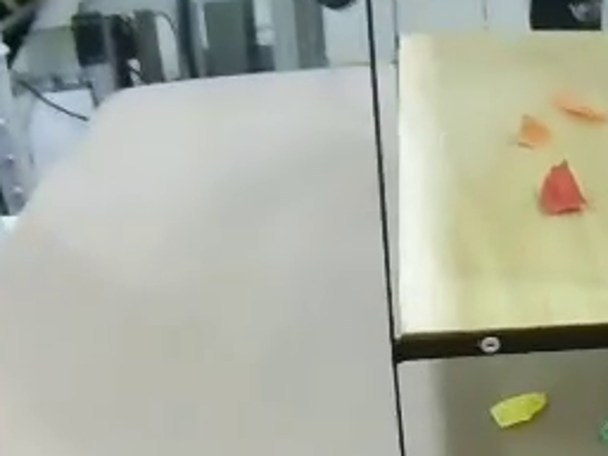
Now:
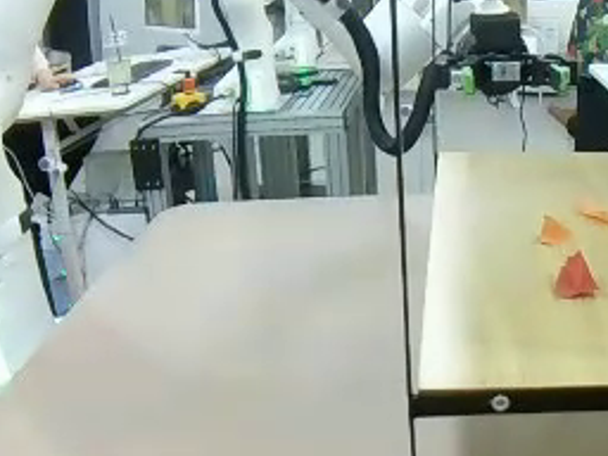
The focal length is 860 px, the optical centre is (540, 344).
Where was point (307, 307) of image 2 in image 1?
[264, 199]
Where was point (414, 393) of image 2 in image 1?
[397, 334]
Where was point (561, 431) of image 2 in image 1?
hidden
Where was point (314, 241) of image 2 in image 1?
[268, 123]
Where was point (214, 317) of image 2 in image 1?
[168, 215]
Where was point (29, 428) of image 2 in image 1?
out of view
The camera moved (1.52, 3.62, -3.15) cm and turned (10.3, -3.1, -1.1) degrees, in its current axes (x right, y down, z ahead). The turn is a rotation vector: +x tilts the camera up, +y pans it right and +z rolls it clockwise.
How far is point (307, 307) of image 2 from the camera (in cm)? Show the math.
In image 1: (264, 199)
Lens distortion: too large to triangulate
Estimated depth: about 82.1 cm
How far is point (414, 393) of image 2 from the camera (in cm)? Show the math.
In image 1: (397, 334)
Lens distortion: small
Without the rotation = (397, 334) rotated by (-10.3, 3.1, 1.1) degrees = (442, 487)
Parallax in y = 487 - 393 = 94 px
Pixels from centre = 487 - 344 = 143 px
Depth = (focal length * move down - pixels from centre * move ahead) / parallax = (860 * 3.62 - 143 * (-3.15)) / 94 = (3113.2 - (-450.45)) / 94 = 3563.65 / 94 = 37.9 cm
